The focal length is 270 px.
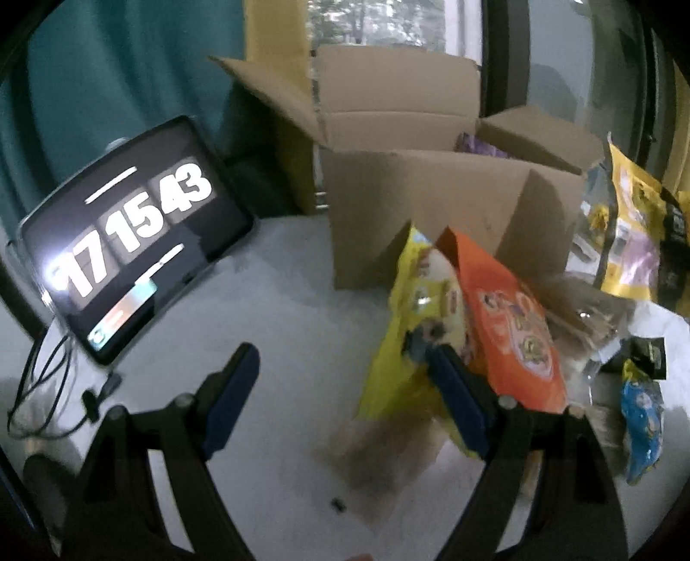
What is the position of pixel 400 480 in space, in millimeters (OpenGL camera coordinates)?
(35, -123, -124)

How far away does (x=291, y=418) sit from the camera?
0.157 meters

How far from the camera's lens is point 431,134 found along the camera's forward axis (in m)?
0.355

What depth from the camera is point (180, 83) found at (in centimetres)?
18.5

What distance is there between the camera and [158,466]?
117 millimetres

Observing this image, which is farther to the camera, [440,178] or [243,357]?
[440,178]

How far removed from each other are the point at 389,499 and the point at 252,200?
0.335 metres

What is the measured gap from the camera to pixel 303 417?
15.8cm

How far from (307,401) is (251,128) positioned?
11.58 inches

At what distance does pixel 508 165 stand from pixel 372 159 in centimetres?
10.7

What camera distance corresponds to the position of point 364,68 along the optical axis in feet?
0.953

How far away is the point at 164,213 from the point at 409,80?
0.371 m

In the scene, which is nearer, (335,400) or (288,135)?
(335,400)

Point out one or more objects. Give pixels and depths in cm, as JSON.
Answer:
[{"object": "box", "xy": [431, 211], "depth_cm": 17.2}, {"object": "orange bag", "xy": [513, 328], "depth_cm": 12.2}, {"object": "tablet", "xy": [129, 241], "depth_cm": 19.2}, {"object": "yellow bag", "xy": [409, 328], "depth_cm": 12.7}]

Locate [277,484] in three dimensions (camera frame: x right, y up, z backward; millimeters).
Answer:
(-40, -126, -122)

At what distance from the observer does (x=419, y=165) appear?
0.157 metres

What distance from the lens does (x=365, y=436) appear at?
14.8cm

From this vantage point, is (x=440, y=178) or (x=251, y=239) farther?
(x=251, y=239)
